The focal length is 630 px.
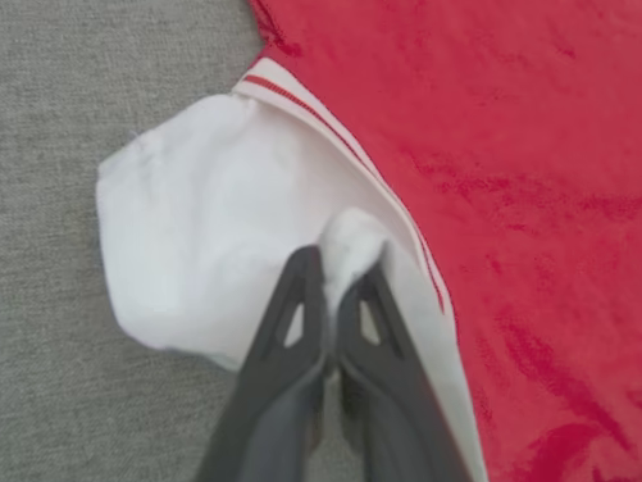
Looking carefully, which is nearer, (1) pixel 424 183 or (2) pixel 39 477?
(2) pixel 39 477

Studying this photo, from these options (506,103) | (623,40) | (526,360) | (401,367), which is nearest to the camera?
(401,367)

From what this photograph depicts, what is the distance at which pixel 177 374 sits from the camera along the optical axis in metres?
0.173

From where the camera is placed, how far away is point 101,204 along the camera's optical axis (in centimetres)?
16.9

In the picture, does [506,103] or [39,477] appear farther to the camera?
[506,103]

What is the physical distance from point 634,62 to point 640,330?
0.364ft

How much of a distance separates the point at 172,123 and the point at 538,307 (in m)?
0.129

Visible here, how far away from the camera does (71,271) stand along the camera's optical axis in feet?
0.557

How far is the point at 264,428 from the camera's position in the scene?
70 millimetres

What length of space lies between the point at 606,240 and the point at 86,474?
18.3 centimetres

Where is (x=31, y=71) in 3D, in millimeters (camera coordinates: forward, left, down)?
(180, 85, -50)

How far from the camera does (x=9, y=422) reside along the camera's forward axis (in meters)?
0.157

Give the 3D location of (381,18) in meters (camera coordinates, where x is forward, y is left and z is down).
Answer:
(0.222, -0.021, -0.080)

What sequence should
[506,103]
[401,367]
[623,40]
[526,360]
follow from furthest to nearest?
1. [623,40]
2. [506,103]
3. [526,360]
4. [401,367]

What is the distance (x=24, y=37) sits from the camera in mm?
183

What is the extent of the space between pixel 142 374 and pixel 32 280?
39 mm

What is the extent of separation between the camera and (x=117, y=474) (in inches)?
6.41

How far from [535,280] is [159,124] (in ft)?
0.429

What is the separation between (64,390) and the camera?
6.42 inches

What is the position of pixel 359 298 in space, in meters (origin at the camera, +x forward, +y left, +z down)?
(0.091, -0.006, 0.008)

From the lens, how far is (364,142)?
0.201 meters

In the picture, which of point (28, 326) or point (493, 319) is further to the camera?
point (493, 319)

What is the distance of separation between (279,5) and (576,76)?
11.8 centimetres
